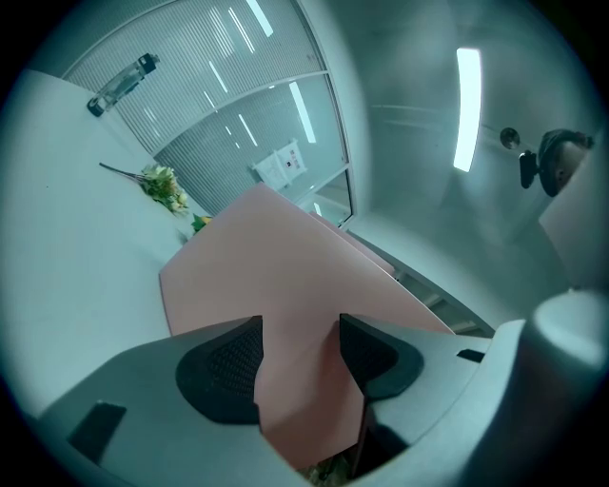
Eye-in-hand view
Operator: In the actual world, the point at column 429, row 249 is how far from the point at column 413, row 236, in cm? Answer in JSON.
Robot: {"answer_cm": 33.6}
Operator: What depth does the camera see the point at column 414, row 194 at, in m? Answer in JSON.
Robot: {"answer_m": 2.038}
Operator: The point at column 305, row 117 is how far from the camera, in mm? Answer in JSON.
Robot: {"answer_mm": 1091}
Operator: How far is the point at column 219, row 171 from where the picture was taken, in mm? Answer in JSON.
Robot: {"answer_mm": 963}
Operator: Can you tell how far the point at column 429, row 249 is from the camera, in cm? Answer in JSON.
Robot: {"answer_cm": 178.3}
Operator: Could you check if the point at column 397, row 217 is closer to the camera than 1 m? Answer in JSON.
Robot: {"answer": false}
